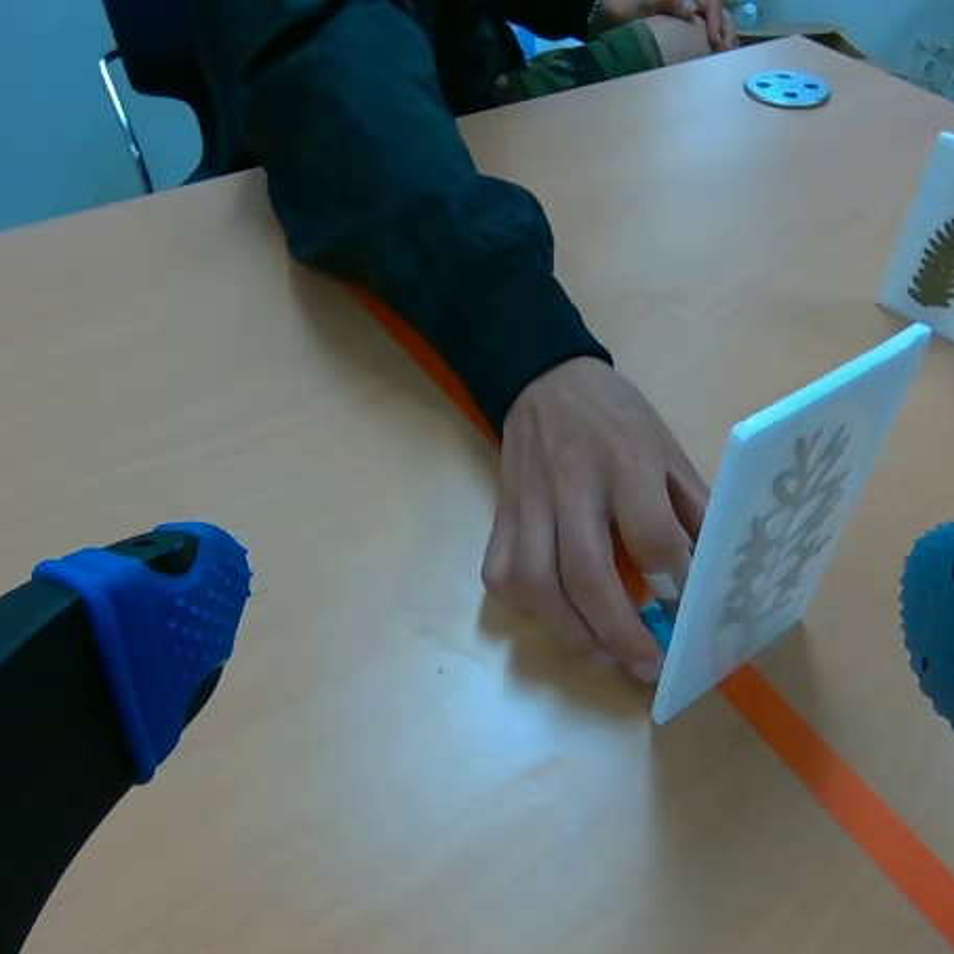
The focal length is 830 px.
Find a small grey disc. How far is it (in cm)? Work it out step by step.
Pixel: (790, 89)
Edges: (744, 89), (828, 89)
Span in pixels = 828 - 744 = 84 px
Physical span: about 7.1 cm
Depth = focal length * physical span / span in pixels = 830 * 7.1 / 84 = 70.2 cm
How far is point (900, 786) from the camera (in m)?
0.304
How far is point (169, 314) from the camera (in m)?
0.477
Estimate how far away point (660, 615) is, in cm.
33.8
